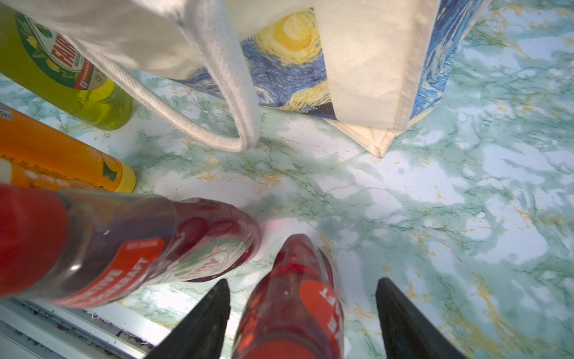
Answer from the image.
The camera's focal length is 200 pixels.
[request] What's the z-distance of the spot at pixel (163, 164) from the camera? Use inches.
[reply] 10.5 inches
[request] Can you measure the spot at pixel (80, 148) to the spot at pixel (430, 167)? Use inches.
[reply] 15.6 inches
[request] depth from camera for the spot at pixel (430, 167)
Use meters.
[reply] 0.270 meters
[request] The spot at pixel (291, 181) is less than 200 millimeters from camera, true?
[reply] no
